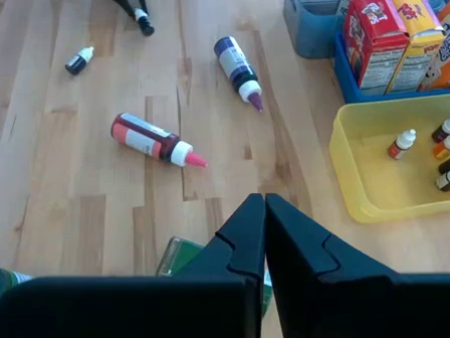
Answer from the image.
How wide is the small bottle @ (x=159, y=143), so I know how far to open the claw, in centimetres? Roughly is fine. Reply in plain English.
Answer: 3cm wide.
How long does the small bottle @ (x=159, y=143) measure from end to end, in centimetres? Roughly is fine. Reply in plain English.
Answer: It's about 12cm long.
From the camera's point of view, which is nearer: the small bottle @ (x=159, y=143) or the tiny dark bottle @ (x=78, y=61)? Reply in plain English.
Answer: The small bottle sits closer.
camera to the yellow bin distance pls
(Unit: centimetres) Roughly is fine. Reply in plain English.
Answer: Its depth is about 39cm.
